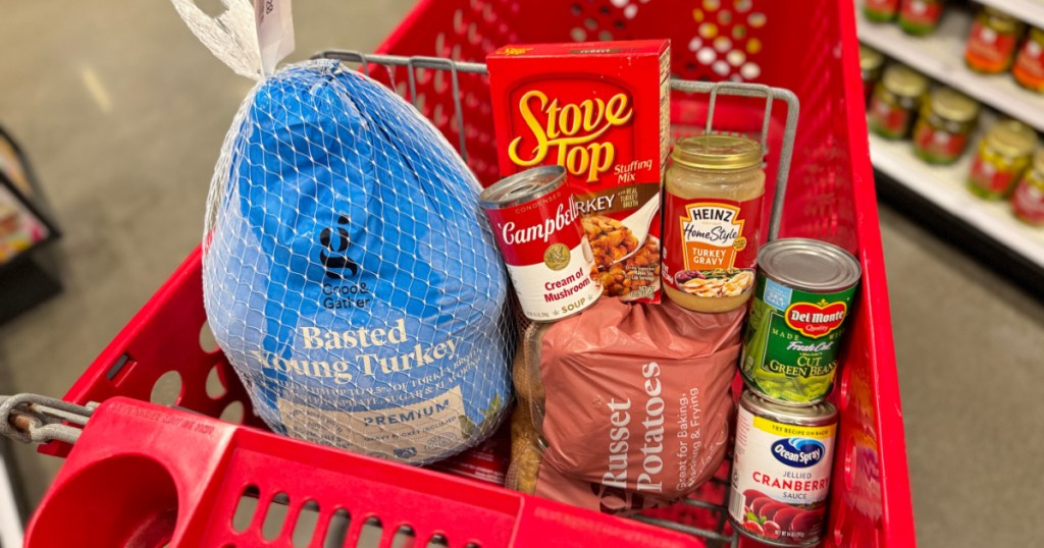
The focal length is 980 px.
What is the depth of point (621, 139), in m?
0.726
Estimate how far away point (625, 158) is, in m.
0.732
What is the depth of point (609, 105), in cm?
71.4
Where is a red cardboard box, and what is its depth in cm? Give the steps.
Location: (594, 142)
Edge pixels: (555, 44), (659, 300)
Span in pixels = √((659 - 555)² + (300 - 44)²) = 276 px
Real span ≈ 20.7 cm
Depth = focal length · real span / span in pixels = 980 · 20.7 / 276 = 73.5 cm
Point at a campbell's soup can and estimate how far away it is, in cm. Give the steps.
Location: (542, 243)
Edge pixels: (518, 173), (568, 315)
Span in pixels = √((568 - 518)² + (315 - 173)²) = 151 px
Real span ≈ 10.5 cm
Depth = focal length · real span / span in pixels = 980 · 10.5 / 151 = 68.1 cm
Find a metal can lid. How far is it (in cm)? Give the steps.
Location: (810, 265)
Edge pixels: (758, 256), (862, 273)
Span in pixels = √((862 - 758)² + (273 - 256)²) = 105 px
Real span ≈ 7.3 cm
Depth = focal length · real span / span in pixels = 980 · 7.3 / 105 = 68.1 cm
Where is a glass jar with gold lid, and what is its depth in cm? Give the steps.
Location: (711, 220)
Edge pixels: (705, 310), (720, 134)
Span in pixels = √((720 - 705)² + (310 - 134)²) = 177 px
Real span ≈ 12.2 cm
Depth = focal length · real span / span in pixels = 980 · 12.2 / 177 = 67.5 cm
